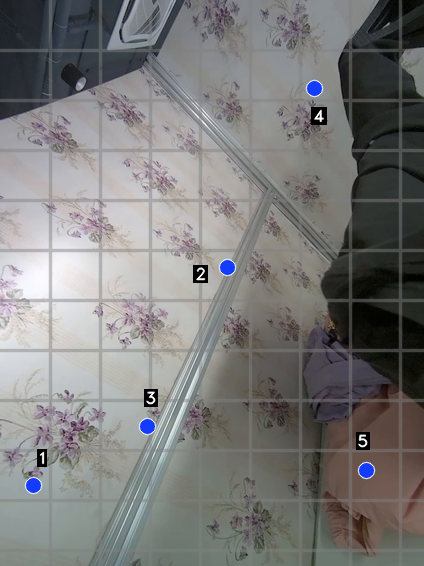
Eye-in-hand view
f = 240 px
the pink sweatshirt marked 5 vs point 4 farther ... point 4
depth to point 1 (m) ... 0.333
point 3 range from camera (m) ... 0.437
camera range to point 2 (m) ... 0.679
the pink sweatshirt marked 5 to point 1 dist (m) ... 0.487
